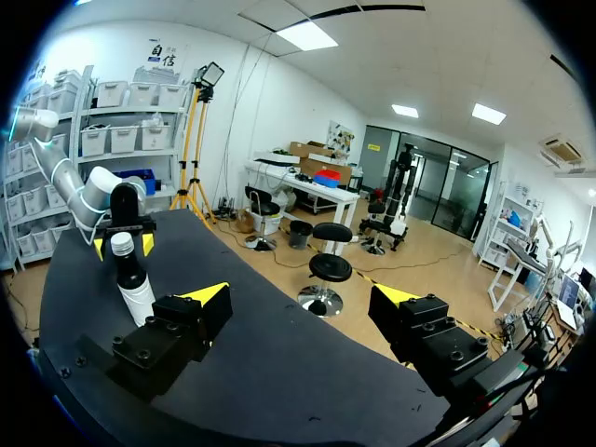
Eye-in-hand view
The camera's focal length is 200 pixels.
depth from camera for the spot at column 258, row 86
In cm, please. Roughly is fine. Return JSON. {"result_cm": 234}
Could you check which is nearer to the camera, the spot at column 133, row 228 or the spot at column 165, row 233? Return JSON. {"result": "spot at column 133, row 228"}
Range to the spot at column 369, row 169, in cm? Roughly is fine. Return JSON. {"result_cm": 554}
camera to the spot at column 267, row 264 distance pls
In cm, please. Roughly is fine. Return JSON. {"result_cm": 189}
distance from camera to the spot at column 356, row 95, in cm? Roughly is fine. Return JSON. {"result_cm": 358}
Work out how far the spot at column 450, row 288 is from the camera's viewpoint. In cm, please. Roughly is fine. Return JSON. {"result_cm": 185}
